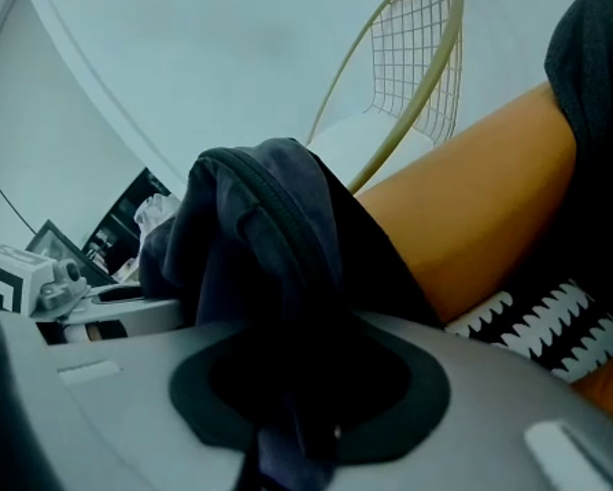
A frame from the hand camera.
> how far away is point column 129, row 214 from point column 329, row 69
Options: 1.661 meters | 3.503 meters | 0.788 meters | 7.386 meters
1.661 meters
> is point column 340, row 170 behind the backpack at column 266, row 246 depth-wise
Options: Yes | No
Yes
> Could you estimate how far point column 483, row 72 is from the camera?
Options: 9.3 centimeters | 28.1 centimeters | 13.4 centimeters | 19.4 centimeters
19.4 centimeters
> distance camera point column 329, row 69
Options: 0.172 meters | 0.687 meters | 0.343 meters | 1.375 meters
0.687 meters
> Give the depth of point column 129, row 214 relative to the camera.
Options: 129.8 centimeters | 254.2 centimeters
129.8 centimeters
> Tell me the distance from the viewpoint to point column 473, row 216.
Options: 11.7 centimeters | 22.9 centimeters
11.7 centimeters
